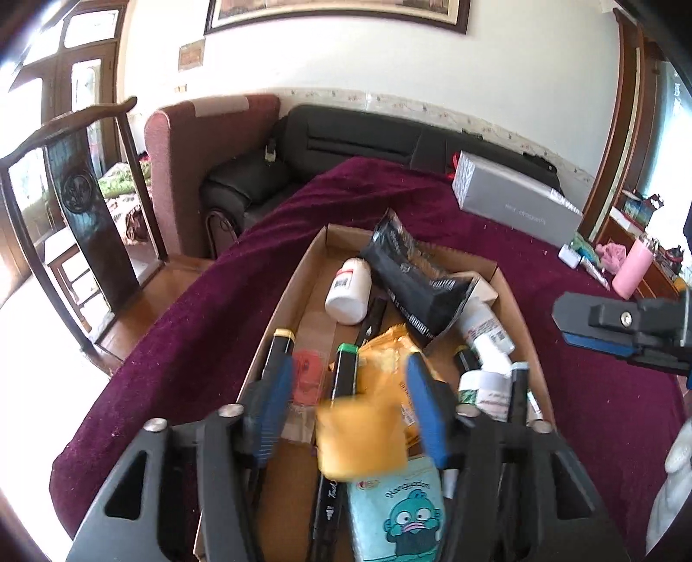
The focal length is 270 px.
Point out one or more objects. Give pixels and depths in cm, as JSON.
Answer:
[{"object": "cardboard tray", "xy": [283, 303], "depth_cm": 18.1}, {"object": "grey box", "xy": [514, 201], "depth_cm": 42.7}, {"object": "teal tissue pack", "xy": [398, 515], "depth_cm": 9.6}, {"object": "black pouch", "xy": [415, 276], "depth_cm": 20.9}, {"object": "yellow jar", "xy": [361, 436], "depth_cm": 10.0}, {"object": "green-capped marker", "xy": [342, 380], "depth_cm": 14.7}]

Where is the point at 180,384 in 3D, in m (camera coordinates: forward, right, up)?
(0.150, -0.116, -0.063)

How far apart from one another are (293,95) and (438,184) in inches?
57.13

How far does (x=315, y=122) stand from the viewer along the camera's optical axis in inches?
51.47

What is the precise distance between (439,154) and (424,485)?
151.0 cm

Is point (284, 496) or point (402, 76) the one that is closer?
point (284, 496)

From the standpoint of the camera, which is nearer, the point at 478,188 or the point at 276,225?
the point at 276,225

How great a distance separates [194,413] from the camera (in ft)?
0.461

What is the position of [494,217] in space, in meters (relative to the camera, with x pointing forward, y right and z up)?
(0.462, 0.296, 0.152)

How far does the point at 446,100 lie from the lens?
1224 millimetres

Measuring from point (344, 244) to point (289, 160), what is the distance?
1333 mm

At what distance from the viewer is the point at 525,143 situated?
1.224m

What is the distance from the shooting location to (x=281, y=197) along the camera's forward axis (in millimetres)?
1233

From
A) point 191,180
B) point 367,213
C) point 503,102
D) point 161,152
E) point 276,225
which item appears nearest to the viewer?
point 276,225

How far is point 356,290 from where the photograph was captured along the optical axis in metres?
0.205

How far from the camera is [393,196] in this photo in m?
0.424

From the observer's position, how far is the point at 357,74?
1.233 metres

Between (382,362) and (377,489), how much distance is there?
78 mm
